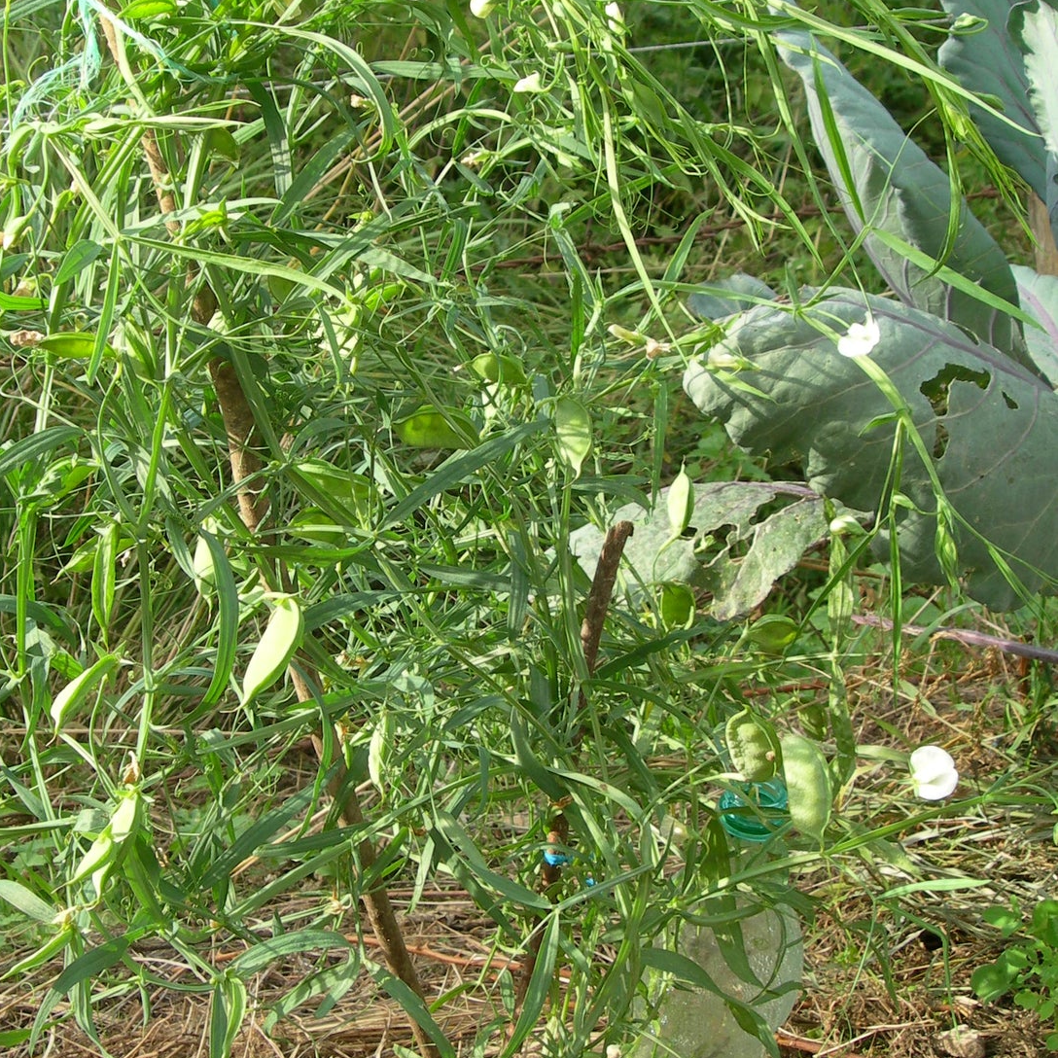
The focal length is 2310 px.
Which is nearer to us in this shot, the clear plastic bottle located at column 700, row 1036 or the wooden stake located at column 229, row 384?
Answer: The wooden stake
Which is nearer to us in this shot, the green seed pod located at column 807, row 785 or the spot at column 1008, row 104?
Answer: The green seed pod located at column 807, row 785
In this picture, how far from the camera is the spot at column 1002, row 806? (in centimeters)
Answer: 148.2 centimeters
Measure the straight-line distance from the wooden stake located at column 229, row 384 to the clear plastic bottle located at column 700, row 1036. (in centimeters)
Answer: 47.9 centimeters
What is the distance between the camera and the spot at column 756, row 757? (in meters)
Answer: 1.022 meters
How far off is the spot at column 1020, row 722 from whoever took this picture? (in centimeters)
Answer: 154.9 centimeters
